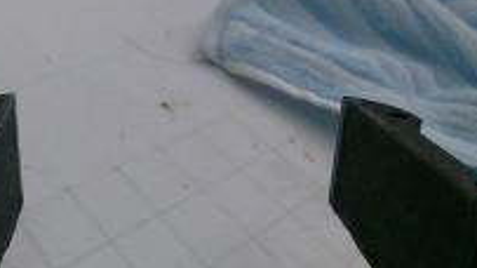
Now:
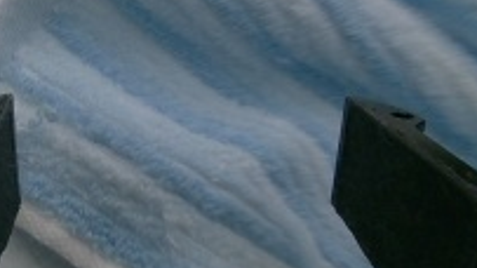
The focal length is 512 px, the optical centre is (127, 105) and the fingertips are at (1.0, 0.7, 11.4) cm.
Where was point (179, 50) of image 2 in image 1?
[325, 19]
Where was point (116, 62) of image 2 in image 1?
[291, 20]
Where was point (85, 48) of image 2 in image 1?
[275, 13]
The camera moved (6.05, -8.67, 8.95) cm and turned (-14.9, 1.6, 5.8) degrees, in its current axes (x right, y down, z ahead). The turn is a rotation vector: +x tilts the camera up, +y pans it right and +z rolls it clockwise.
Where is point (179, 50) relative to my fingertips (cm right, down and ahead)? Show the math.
Match in image 1: (325, 19)
Lens distortion: small
With the camera's turn undone = (325, 19) rotated by (14.9, -1.6, -5.8) degrees = (308, -147)
Shift in y = -147 - 50 = -197 px
Pixels from centre = -147 - 105 = -252 px
Depth = (focal length * move down - pixels from centre * move ahead) / shift = (512 * (-8.67) - (-252) * 8.95) / (-197) = (-4439.04 - (-2255.4)) / (-197) = -2183.64 / (-197) = 11.1 cm
Right of the camera = (x - centre x) * depth / focal length = (179 - 127) * 11.1 / 512 = 1.1 cm
Down from the camera = (y - centre y) * depth / focal length = (50 - 105) * 11.1 / 512 = -1.2 cm
From the fingertips = (right, down, depth) - fingertips = (1.1, -1.2, 11.1) - (1.0, 0.7, 11.4) = (0.1, -1.9, -0.3) cm
If I closed now, would that point be between the fingertips? no
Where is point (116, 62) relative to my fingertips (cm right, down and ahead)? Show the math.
Match in image 1: (291, 20)
Lens distortion: small
With the camera's turn undone = (291, 20) rotated by (14.9, -1.6, -5.8) degrees = (272, -142)
Shift in y = -142 - 62 = -204 px
Pixels from centre = -142 - 105 = -247 px
Depth = (focal length * move down - pixels from centre * move ahead) / shift = (512 * (-8.67) - (-247) * 8.95) / (-204) = (-4439.04 - (-2210.65)) / (-204) = -2228.39 / (-204) = 10.9 cm
Right of the camera = (x - centre x) * depth / focal length = (116 - 127) * 10.9 / 512 = -0.2 cm
Down from the camera = (y - centre y) * depth / focal length = (62 - 105) * 10.9 / 512 = -0.9 cm
From the fingertips = (right, down, depth) - fingertips = (-0.2, -0.9, 10.9) - (1.0, 0.7, 11.4) = (-1.2, -1.6, -0.5) cm
If I closed now, would that point be between the fingertips? maybe
